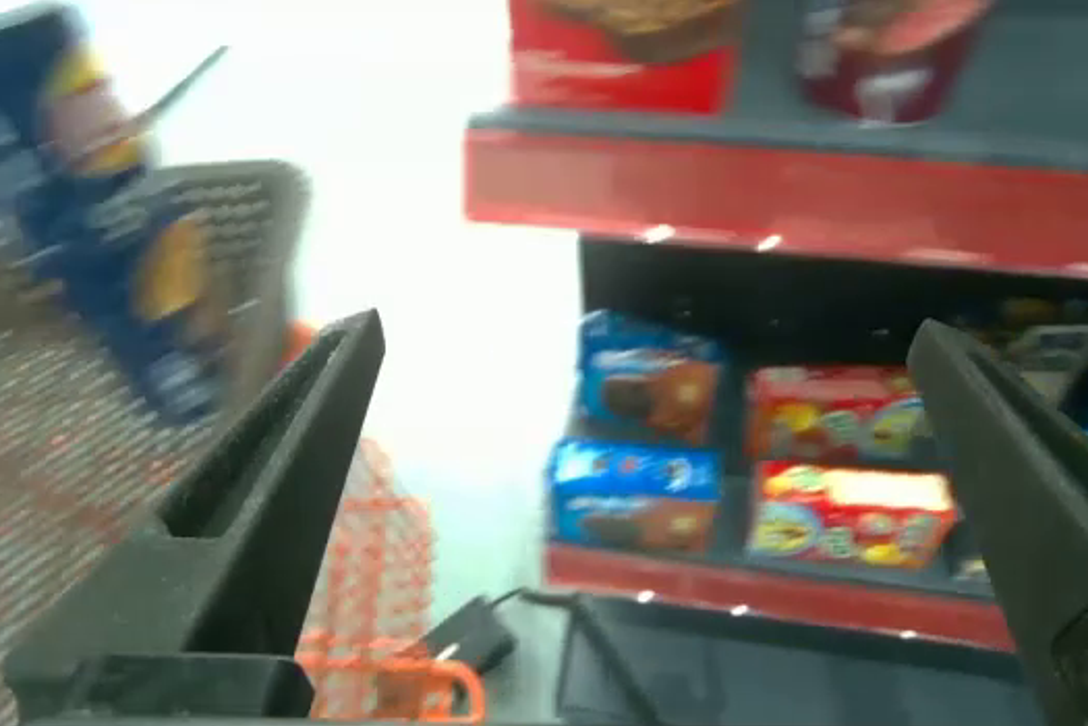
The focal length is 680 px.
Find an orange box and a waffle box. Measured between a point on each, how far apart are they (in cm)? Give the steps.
Orange box: pixel (834, 513), depth ≈ 53.9 cm
Waffle box: pixel (608, 50), depth ≈ 27.6 cm
Gap in the image plane ≈ 30.5 cm
Depth gap = 53.9 - 27.6 = 26.3 cm
Total distance = sqrt(gap in the image plane^2 + depth gap^2) = sqrt(30.5^2 + 26.3^2) = 40.3 cm
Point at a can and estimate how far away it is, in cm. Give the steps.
Location: (46, 142)
Edge pixels: (10, 257), (151, 173)
Size in the image = sqrt((151 - 10)^2 + (257 - 173)^2) = 164 px
Real size ≈ 5.9 cm
Depth = focal length * real size / size in the image = 680 * 5.9 / 164 = 24.5 cm
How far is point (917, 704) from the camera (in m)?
0.866
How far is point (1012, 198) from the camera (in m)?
0.277
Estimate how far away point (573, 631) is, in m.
0.939
